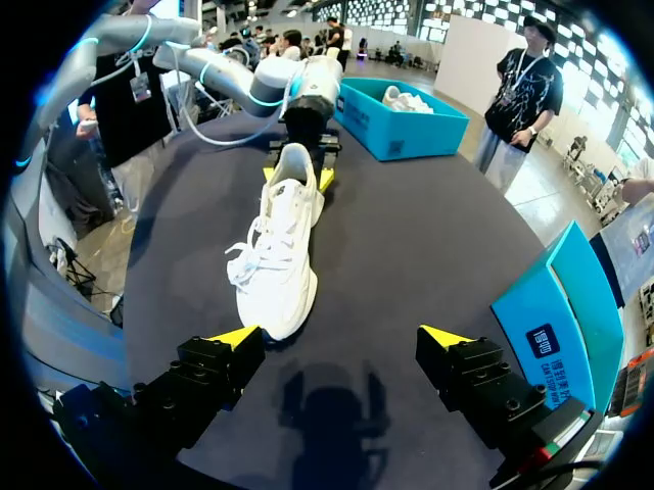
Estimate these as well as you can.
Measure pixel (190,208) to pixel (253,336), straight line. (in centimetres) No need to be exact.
42

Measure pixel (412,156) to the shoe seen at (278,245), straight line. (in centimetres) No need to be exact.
45

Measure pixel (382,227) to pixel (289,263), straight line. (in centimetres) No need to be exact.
20

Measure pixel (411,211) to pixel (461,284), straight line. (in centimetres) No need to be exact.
17

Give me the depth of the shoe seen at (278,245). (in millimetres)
251

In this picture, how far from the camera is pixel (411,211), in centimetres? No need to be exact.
41

